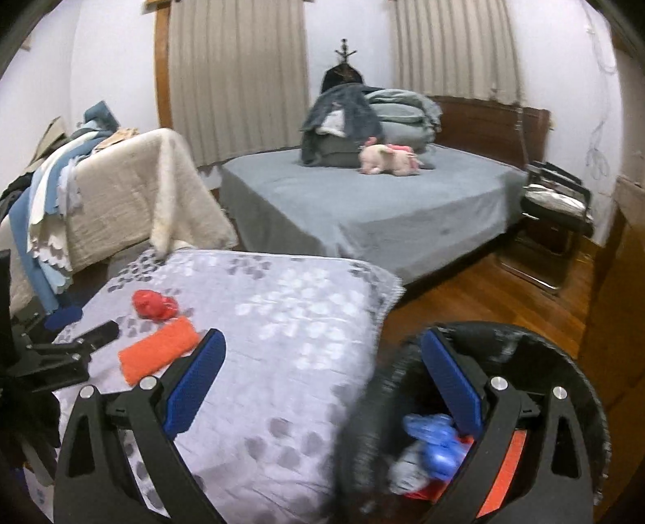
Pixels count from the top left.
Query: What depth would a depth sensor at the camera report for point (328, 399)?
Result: Depth: 22.9 centimeters.
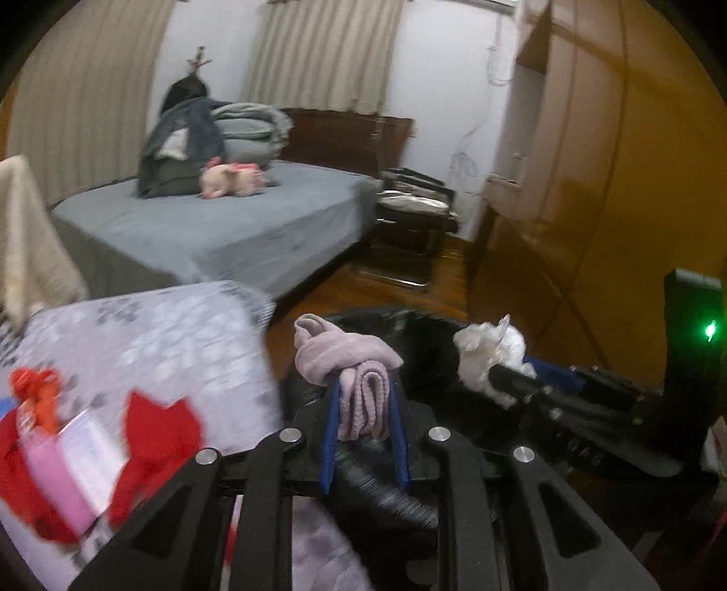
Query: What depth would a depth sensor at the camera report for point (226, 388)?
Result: Depth: 25.8 centimeters.
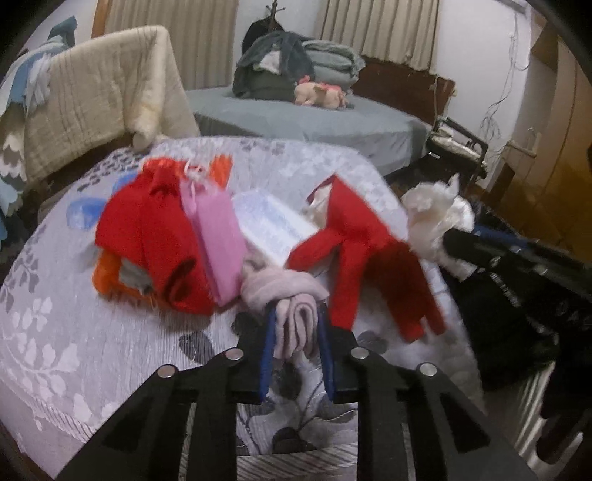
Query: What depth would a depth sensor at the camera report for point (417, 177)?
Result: Depth: 169.6 centimeters.
